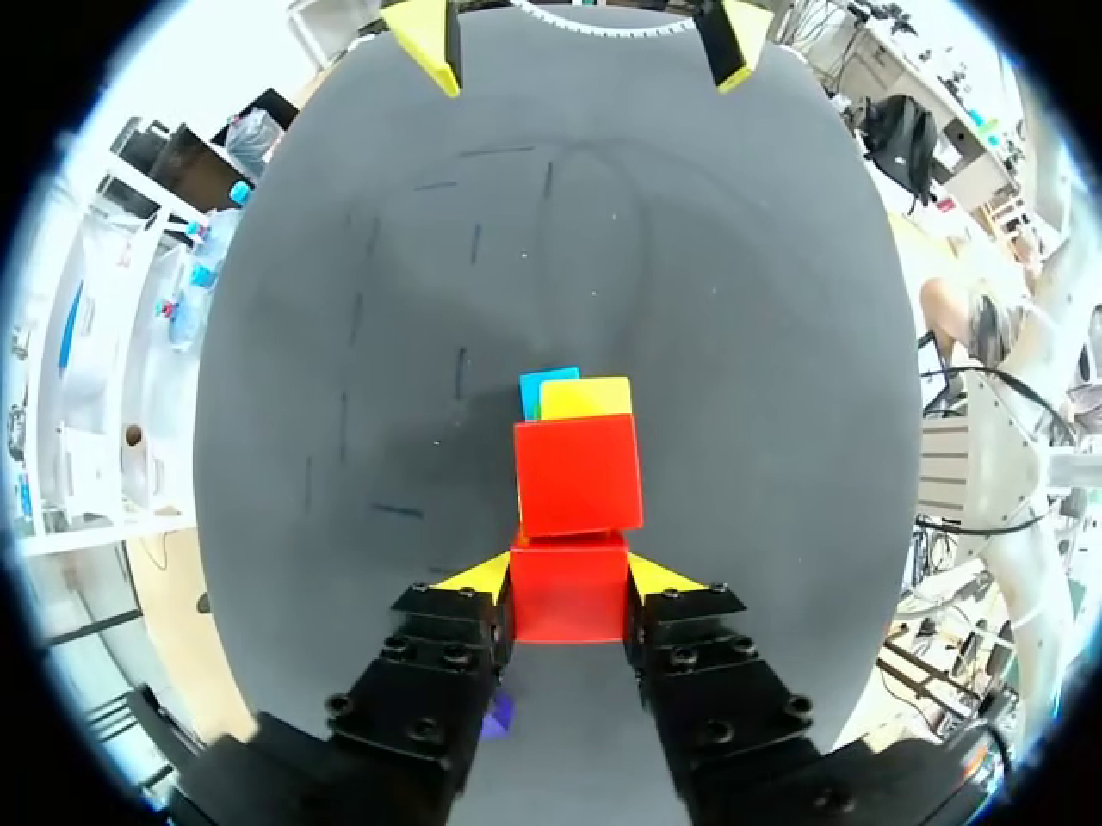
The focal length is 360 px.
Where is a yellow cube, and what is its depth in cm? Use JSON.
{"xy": [603, 394], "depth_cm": 12.0}
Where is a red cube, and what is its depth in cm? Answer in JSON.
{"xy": [575, 463], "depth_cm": 9.1}
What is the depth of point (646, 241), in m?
0.22
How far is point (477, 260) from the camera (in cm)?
21.6
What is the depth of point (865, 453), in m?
0.21
